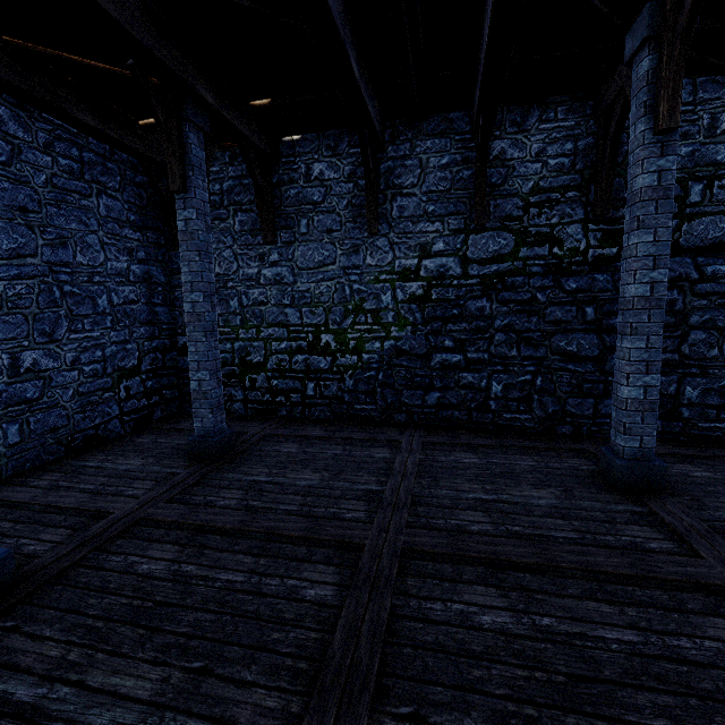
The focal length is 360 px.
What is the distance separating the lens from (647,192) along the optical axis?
4.11m

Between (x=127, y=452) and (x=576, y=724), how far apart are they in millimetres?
6809

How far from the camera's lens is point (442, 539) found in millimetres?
3578

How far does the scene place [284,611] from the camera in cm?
280

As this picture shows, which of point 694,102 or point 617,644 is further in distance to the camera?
point 694,102

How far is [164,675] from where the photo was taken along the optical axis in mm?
2316

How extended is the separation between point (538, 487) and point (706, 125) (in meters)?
6.59

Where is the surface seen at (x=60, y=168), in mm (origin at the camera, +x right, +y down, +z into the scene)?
(-5153, -3316, 6188)

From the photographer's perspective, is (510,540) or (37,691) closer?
(37,691)

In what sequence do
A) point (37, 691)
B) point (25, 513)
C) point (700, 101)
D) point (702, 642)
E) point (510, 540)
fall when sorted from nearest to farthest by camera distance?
point (37, 691)
point (702, 642)
point (510, 540)
point (25, 513)
point (700, 101)

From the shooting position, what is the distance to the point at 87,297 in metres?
6.66

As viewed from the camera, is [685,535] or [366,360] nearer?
[685,535]

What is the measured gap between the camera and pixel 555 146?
255 inches

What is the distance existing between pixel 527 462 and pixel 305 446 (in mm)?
3601

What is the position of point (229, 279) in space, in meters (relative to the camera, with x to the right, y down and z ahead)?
(-3.02, -1.89, 8.23)

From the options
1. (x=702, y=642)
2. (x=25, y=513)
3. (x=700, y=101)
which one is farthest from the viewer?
(x=700, y=101)

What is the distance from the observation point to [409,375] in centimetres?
751

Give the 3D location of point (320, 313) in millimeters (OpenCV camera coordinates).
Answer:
(-920, -1067, 7852)

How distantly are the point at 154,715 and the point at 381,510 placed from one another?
2.53m

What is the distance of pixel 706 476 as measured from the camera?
483 centimetres

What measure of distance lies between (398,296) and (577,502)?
472cm

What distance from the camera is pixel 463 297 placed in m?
7.12

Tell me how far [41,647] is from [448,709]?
279 cm
